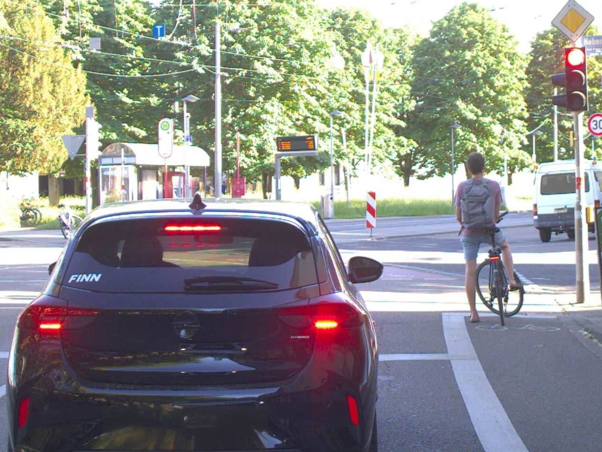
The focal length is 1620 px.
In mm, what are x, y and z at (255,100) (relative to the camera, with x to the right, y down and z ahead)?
(-2150, -5878, 76124)

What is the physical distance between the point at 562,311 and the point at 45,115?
45.6 meters

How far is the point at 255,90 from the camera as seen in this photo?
252 feet

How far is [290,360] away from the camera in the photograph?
22.9 feet

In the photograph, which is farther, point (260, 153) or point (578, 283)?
point (260, 153)

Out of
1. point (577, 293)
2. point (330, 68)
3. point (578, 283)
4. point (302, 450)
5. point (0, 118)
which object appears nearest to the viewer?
point (302, 450)

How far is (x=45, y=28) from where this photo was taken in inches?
2525

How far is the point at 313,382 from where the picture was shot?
273 inches

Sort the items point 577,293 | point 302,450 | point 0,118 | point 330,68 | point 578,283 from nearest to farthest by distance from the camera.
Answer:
point 302,450 < point 577,293 < point 578,283 < point 0,118 < point 330,68

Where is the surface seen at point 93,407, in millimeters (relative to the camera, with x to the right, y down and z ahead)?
(-893, 775, 6957)

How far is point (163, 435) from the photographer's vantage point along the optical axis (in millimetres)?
6886

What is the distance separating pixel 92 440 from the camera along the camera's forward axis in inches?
276

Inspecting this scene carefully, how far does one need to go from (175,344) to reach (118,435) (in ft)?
1.73

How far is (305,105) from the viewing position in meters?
79.3

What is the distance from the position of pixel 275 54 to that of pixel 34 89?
49.5 feet

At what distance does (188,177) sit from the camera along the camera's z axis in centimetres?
6350

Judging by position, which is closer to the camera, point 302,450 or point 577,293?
point 302,450

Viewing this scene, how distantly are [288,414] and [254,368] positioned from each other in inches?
9.6

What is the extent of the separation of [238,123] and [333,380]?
228 feet

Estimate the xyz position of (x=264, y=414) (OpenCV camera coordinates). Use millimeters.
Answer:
(-156, 798, 6895)

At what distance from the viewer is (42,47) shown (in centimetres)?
6357

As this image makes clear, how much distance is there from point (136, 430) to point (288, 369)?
703mm

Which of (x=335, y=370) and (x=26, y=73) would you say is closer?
(x=335, y=370)
